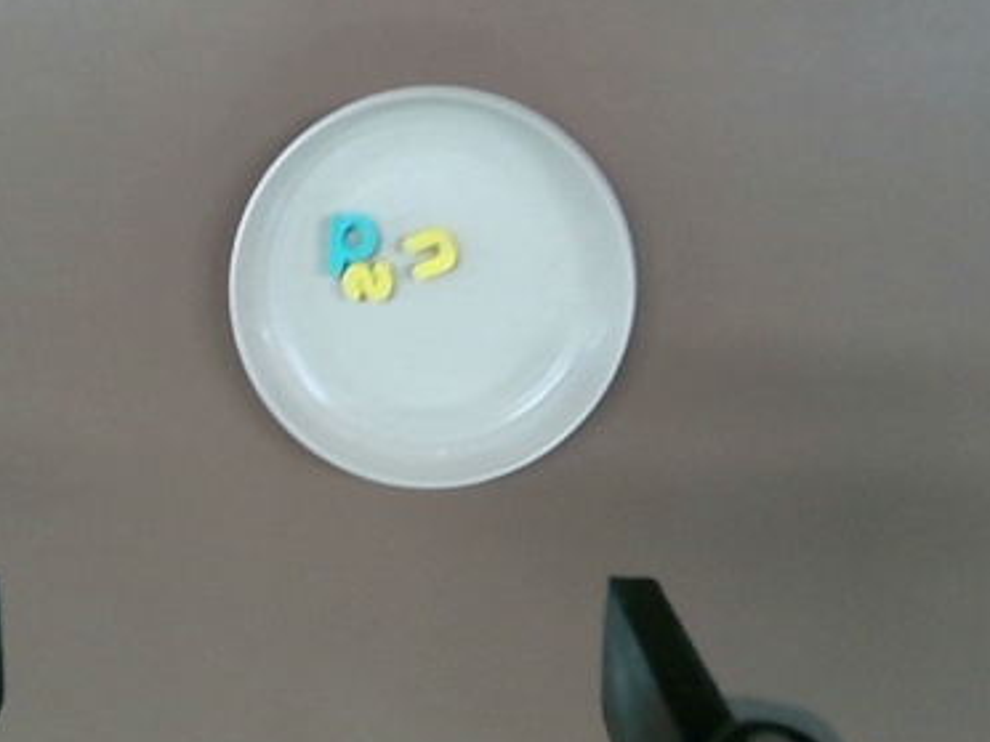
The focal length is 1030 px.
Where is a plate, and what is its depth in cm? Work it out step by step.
Pixel: (416, 368)
Opposite edges: (230, 288), (634, 288)
Span in the image = 634 − 230 = 404 px
Actual span ≈ 19.8 cm
Depth = focal length × actual span / span in the image = 1030 × 19.8 / 404 = 50.5 cm
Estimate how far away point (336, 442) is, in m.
0.52
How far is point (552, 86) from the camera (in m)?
0.52
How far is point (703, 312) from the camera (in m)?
0.53
